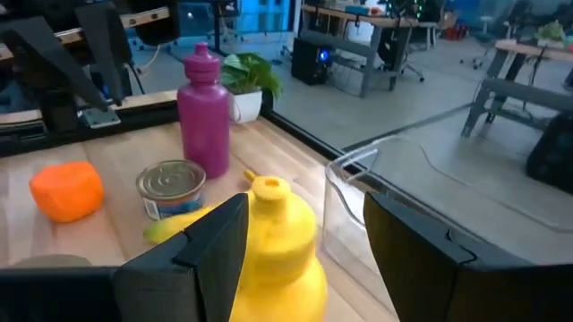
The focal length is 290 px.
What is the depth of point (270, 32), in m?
5.160
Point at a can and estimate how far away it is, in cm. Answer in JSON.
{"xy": [170, 182], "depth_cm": 37.6}
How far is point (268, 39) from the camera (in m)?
5.145
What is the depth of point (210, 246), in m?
0.067
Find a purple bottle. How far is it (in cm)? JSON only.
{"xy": [201, 97], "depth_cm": 39.1}
